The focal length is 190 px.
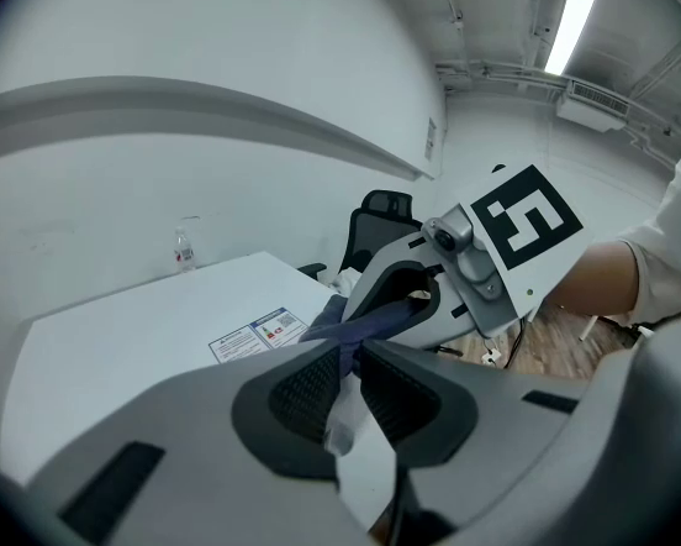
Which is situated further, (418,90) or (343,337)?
(418,90)

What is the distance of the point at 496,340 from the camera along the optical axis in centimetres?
143.5

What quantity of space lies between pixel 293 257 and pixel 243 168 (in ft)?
1.961

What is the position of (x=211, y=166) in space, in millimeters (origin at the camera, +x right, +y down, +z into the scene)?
(-549, -432, 619)

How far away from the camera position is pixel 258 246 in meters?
0.955

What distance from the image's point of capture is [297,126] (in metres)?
0.811

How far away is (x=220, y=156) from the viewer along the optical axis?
627mm

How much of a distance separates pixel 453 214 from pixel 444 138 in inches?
134.48

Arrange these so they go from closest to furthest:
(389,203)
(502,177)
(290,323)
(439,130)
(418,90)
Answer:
(502,177), (290,323), (389,203), (418,90), (439,130)

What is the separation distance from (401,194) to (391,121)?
75.8 centimetres

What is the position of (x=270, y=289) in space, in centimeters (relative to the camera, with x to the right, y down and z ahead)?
(-9.7, 2.4, 25.3)

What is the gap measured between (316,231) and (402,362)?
120.9cm

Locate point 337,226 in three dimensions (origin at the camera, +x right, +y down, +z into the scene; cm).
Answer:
(-2.5, -34.9, 137.1)

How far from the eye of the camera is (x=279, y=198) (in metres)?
0.932

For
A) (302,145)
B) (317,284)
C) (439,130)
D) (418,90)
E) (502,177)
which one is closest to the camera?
(502,177)

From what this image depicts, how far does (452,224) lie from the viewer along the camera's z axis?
0.371 feet

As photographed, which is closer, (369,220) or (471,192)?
(471,192)

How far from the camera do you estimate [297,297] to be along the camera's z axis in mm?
247

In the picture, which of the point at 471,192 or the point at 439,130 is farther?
the point at 439,130

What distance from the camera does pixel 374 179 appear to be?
4.931 ft

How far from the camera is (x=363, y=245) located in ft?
4.047

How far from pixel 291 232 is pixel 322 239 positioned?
10.76 inches

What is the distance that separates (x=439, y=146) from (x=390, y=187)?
4.926 feet
